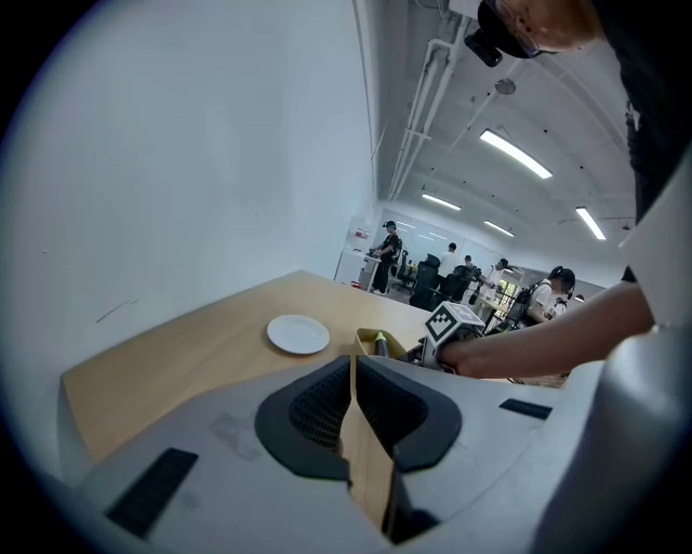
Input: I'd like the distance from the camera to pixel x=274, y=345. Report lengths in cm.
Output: 32.2 centimeters
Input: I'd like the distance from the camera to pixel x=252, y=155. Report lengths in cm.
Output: 33.7 centimeters
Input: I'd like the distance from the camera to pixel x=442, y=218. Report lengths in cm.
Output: 408.6 centimeters
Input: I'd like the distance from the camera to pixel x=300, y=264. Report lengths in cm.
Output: 91.3 centimeters
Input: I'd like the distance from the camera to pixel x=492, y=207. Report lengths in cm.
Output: 367.3 centimeters
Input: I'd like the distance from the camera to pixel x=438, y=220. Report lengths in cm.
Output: 412.3 centimeters
